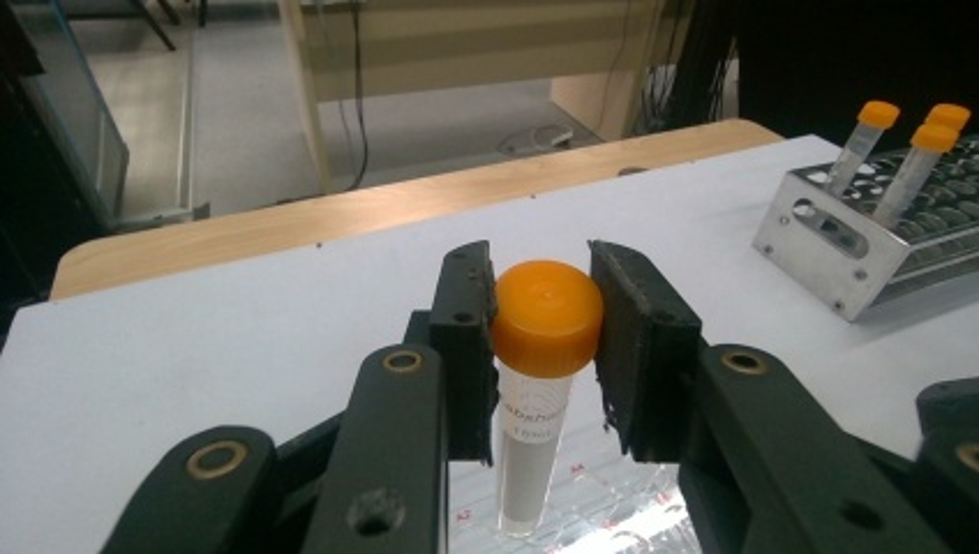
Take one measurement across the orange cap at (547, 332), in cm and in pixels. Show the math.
True size ≈ 2.5 cm
Opposite edges: (547, 261), (547, 377)
Apparent size = 377 − 261 = 116 px
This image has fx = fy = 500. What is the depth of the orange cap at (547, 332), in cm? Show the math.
Distance = focal length × true size ÷ apparent size = 500 × 2.5 ÷ 116 = 10.8 cm
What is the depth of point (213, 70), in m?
2.529
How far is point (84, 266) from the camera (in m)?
0.404
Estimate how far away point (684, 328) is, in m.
0.078
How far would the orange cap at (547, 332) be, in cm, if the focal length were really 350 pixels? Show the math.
Distance = focal length × true size ÷ apparent size = 350 × 2.5 ÷ 116 = 7.5 cm
